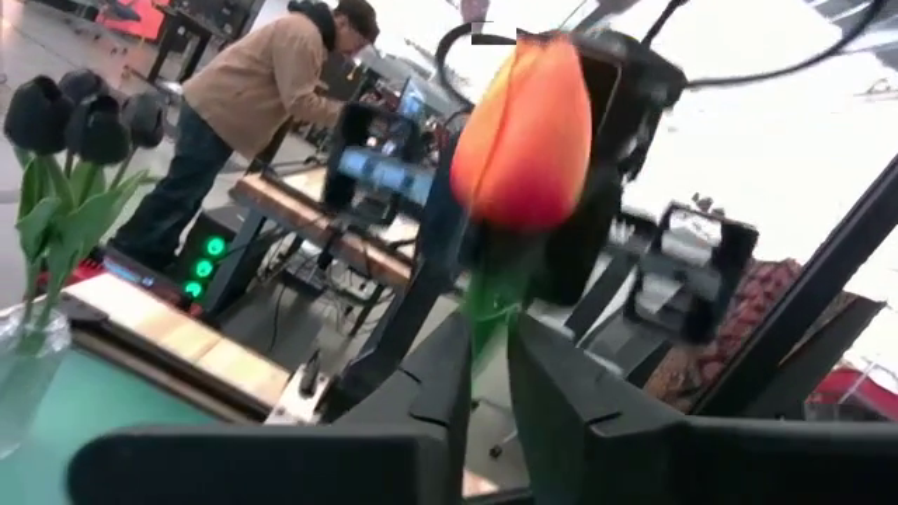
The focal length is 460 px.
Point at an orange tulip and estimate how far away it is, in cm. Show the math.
Pixel: (522, 152)
Edge pixels: (470, 115), (590, 145)
Span in the image = sqrt((590 - 470)^2 + (145 - 115)^2) = 124 px
Physical span ≈ 3.2 cm
Distance from the camera = focal length * physical span / span in the image = 460 * 3.2 / 124 = 11.9 cm
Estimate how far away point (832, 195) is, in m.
3.160
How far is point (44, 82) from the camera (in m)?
0.268
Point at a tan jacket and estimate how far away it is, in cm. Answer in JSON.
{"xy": [250, 90], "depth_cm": 161.8}
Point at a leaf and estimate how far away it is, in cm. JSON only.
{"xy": [32, 226], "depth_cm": 30.6}
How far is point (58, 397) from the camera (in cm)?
45.4
